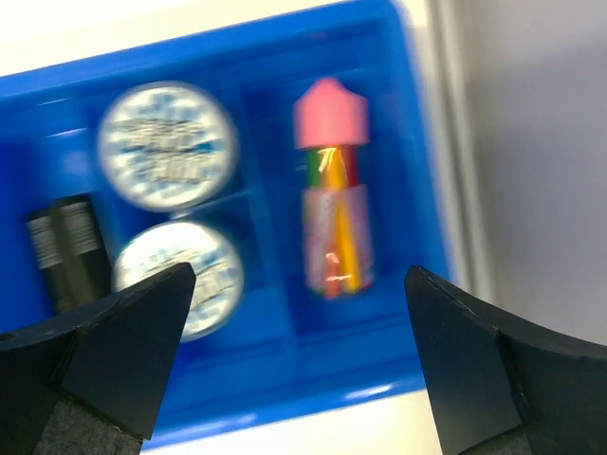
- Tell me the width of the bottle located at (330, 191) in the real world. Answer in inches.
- 1.5 in
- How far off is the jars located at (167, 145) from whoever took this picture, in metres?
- 0.186 m
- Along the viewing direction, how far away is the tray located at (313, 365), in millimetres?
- 228 mm
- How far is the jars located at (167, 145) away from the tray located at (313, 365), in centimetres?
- 15.2 cm
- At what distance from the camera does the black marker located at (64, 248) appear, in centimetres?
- 24.2 cm
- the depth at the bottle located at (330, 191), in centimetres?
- 21.8 cm
